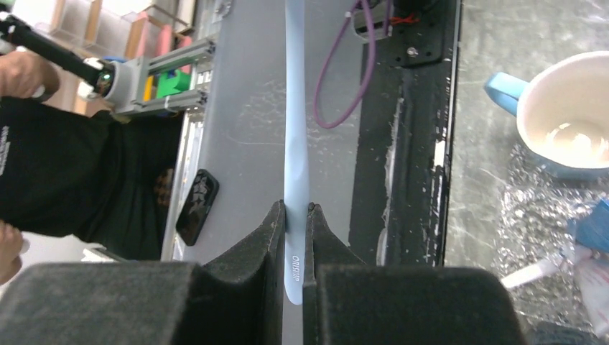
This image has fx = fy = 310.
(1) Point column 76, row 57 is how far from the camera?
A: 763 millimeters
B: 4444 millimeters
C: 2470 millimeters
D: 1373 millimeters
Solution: A: 763 millimeters
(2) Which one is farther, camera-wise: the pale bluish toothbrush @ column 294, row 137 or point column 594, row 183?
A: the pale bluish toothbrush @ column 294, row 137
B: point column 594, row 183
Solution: B: point column 594, row 183
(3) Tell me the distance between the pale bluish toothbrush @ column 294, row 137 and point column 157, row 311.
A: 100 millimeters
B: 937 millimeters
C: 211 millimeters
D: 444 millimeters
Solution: A: 100 millimeters
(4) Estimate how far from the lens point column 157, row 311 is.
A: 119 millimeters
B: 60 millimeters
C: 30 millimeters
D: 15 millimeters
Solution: C: 30 millimeters
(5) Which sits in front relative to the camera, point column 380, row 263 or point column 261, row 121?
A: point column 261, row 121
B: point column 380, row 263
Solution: B: point column 380, row 263
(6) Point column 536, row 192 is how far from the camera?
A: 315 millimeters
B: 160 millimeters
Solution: A: 315 millimeters
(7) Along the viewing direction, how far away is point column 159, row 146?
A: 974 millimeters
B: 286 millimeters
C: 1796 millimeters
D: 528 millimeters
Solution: A: 974 millimeters
